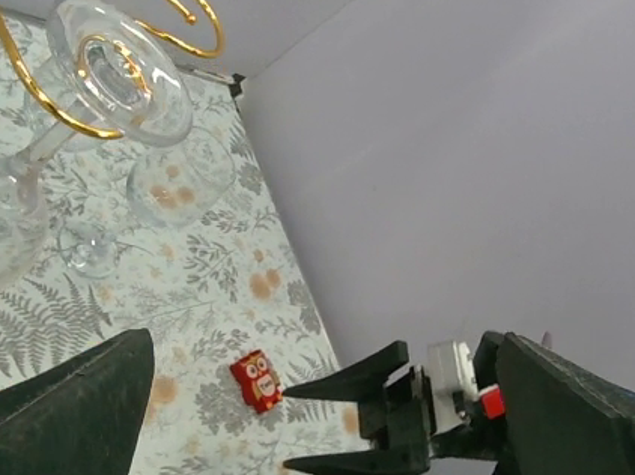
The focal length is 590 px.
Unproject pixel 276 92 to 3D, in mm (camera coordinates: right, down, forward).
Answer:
(-71, -249, 1038)

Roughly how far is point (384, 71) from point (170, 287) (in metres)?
0.470

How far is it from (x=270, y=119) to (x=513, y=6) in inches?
17.07

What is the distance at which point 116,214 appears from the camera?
683 mm

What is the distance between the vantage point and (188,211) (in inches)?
29.23

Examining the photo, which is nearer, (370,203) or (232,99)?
(370,203)

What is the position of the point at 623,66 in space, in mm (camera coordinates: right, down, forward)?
(370, -206, 713)

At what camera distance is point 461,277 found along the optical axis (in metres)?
0.837

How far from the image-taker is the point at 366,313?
36.35 inches

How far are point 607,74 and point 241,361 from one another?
0.568 m

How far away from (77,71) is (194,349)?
494 millimetres

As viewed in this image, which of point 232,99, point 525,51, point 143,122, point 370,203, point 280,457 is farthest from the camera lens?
point 232,99

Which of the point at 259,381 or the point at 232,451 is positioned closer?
the point at 232,451

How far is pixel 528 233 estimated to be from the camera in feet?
2.566

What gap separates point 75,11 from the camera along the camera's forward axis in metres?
0.232

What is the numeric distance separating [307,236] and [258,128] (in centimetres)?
22.2

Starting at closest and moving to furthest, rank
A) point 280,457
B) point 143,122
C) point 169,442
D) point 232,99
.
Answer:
point 143,122 < point 169,442 < point 280,457 < point 232,99

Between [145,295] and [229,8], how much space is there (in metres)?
0.452

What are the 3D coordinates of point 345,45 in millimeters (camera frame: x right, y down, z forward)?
(45, -305, 959)

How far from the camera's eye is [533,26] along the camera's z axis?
2.568ft

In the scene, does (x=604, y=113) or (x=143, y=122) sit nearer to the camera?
(x=143, y=122)

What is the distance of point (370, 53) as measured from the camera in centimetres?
92.9

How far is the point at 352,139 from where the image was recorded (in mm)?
941
